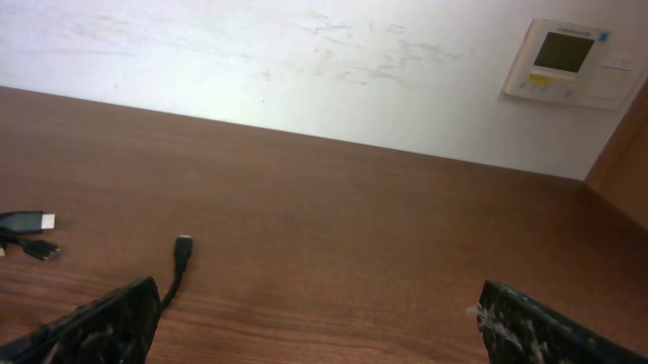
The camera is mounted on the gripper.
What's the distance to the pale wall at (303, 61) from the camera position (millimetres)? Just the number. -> 558
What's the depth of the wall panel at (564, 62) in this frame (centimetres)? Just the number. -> 54.5
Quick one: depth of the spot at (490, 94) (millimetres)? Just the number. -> 583
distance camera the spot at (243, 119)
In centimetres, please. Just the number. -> 61.1
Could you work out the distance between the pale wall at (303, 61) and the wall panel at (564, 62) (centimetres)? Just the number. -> 43.8
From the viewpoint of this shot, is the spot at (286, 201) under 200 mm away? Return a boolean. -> false
